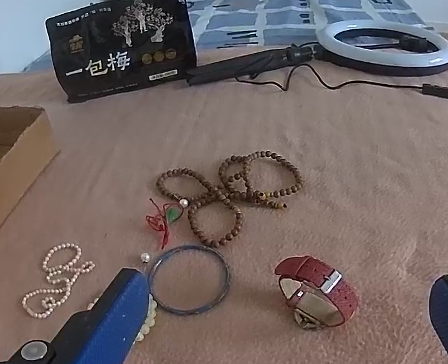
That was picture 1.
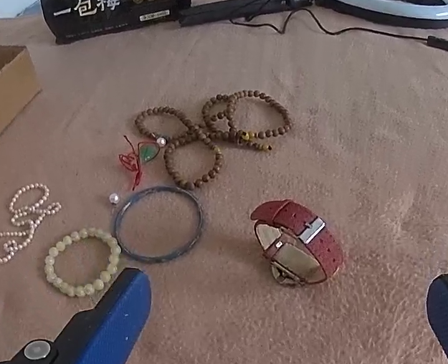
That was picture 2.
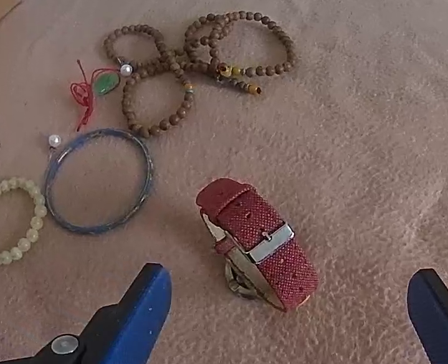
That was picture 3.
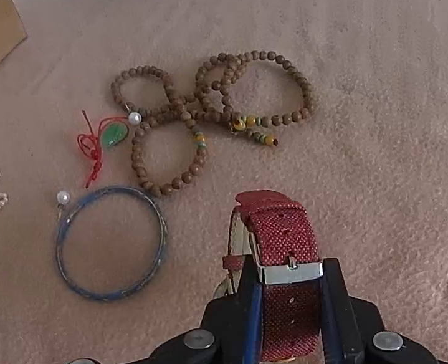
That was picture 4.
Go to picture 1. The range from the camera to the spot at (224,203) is 36.5 cm.
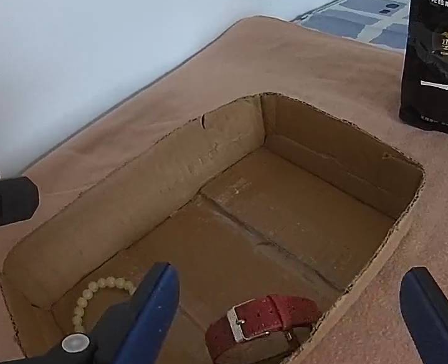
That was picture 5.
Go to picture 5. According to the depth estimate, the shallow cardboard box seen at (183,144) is 30.4 cm from the camera.
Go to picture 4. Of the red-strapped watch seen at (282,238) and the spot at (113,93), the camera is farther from the spot at (113,93).
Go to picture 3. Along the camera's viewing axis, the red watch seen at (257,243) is 13.5 cm out.
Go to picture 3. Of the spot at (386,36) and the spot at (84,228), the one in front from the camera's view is the spot at (84,228).
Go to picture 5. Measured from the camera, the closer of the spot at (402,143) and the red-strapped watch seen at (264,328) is the red-strapped watch seen at (264,328).
